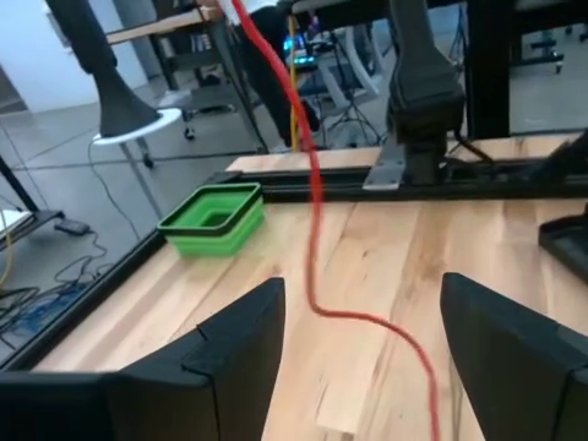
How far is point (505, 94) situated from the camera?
2.609ft

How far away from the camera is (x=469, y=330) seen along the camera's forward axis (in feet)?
0.28

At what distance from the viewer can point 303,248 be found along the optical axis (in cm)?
49.6

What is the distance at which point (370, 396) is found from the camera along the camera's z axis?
30.1cm

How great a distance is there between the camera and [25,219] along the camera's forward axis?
2.52 meters

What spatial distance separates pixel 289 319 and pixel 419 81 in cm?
29.4

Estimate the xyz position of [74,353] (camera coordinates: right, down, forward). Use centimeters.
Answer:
(-23.5, 14.3, 44.7)

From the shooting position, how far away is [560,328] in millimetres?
68

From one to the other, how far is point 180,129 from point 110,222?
166.8 cm

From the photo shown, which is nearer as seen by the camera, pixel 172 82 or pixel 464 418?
pixel 464 418

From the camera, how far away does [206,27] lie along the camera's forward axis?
239.8cm

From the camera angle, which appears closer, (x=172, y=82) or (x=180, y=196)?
(x=180, y=196)

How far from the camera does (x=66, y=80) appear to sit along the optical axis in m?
4.90

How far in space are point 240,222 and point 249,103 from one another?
2257mm

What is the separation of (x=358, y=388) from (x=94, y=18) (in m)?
1.80

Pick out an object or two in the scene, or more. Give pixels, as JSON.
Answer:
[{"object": "cord", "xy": [315, 202]}]

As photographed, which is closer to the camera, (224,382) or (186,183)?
(224,382)

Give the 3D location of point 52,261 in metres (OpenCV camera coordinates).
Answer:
(-1.338, 0.229, 2.332)
